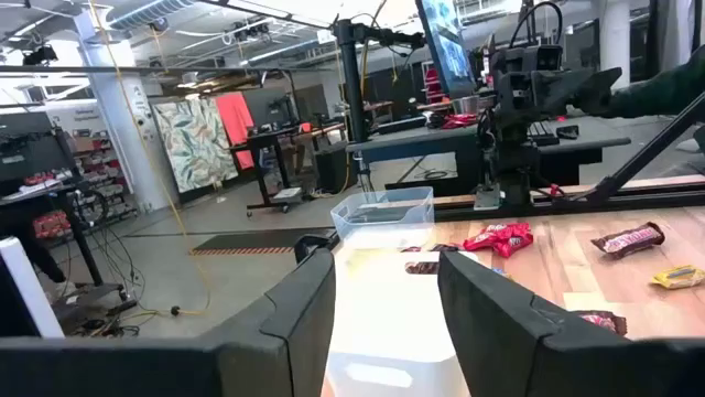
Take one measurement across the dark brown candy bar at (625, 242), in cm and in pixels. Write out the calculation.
Actual size ≈ 8.8 cm
Endpoints: (602, 250), (662, 231)
Size in pixels = sqrt((662 - 602)^2 + (250 - 231)^2) = 63 px
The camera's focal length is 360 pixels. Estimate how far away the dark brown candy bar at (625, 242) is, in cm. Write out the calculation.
Depth = focal length * actual size / size in pixels = 360 * 8.8 / 63 = 50.3 cm
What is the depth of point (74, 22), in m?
4.340
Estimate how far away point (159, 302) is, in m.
2.668
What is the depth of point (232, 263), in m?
3.132
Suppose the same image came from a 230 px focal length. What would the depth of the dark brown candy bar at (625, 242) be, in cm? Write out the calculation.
Depth = focal length * actual size / size in pixels = 230 * 8.8 / 63 = 32.1 cm
